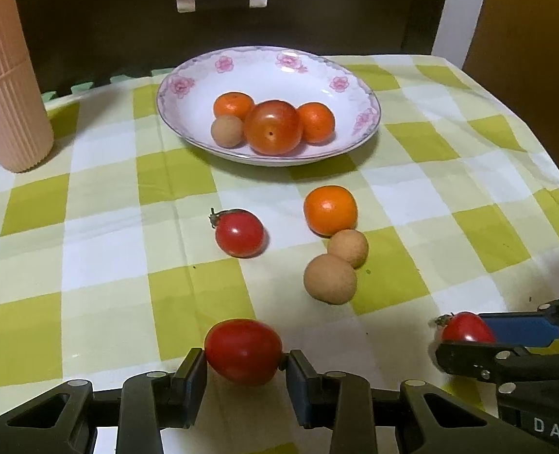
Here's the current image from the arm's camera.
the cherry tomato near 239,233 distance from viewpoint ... 210 millimeters.
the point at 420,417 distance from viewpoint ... 72 millimeters.
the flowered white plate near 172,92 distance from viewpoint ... 289 millimeters.
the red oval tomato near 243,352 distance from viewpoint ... 139 millimeters.
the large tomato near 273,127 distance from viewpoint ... 246 millimeters.
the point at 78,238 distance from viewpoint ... 217 millimeters.
